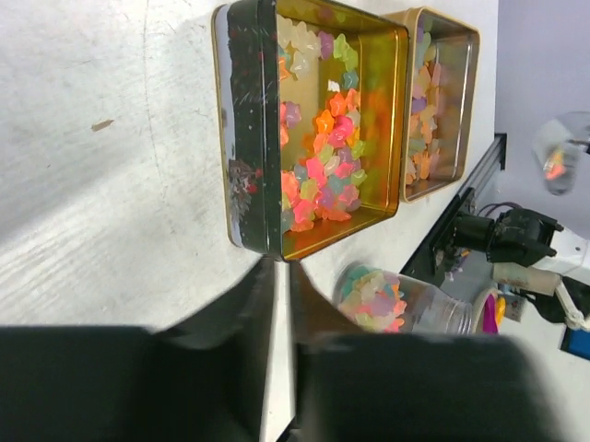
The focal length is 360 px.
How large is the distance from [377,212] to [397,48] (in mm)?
150

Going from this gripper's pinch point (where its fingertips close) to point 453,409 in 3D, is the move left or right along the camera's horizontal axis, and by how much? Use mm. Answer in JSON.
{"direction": "right", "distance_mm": 18}

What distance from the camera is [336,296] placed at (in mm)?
401

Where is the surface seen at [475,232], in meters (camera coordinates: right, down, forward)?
(0.313, 0.013, 0.619)

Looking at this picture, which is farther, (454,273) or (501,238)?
(454,273)

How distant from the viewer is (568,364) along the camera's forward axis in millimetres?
2279

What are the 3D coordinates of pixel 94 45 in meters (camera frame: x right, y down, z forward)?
(-0.102, -0.093, 0.185)

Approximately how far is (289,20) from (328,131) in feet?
0.32

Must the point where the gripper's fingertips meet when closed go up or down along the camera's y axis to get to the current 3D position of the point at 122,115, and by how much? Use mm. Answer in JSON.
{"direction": "up", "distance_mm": 79}

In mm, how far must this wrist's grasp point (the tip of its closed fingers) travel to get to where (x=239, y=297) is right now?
52

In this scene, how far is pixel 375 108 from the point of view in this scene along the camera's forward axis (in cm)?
35.2

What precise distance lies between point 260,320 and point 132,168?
6.44 inches

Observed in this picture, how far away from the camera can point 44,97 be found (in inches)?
6.83

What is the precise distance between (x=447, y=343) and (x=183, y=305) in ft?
0.81

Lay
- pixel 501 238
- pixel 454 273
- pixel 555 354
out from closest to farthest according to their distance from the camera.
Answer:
pixel 501 238
pixel 454 273
pixel 555 354

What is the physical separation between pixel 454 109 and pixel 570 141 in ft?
0.71

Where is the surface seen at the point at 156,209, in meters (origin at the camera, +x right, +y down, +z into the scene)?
(-0.086, -0.010, 0.228)

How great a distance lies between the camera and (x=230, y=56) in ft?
0.75

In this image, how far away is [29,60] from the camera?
0.17 m

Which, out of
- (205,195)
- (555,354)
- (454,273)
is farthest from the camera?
(555,354)

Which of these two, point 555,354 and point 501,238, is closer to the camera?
point 501,238

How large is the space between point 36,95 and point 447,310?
13.77 inches

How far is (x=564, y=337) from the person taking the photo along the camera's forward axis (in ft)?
7.87

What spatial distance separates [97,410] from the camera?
2.9 centimetres

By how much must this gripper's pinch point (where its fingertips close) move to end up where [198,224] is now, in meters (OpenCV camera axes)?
(-0.061, -0.018, 0.104)

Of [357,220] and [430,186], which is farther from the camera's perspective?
[430,186]

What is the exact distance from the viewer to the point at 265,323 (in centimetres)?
9.0
